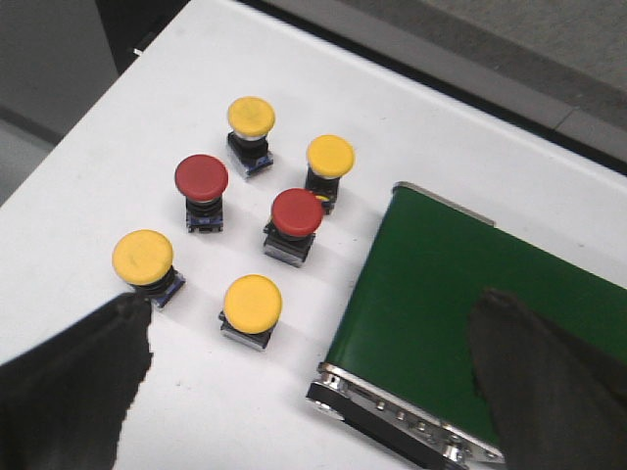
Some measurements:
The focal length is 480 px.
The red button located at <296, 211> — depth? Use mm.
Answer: Its depth is about 349 mm.
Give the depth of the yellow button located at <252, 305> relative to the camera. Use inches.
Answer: Its depth is about 12.3 in.
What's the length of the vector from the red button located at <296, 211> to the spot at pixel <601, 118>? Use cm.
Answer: Somewhere around 32.8 cm.
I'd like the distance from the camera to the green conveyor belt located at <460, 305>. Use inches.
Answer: Approximately 13.5 in.
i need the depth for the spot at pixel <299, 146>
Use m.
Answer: 0.462 m, roughly.
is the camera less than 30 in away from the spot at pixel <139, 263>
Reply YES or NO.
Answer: YES.
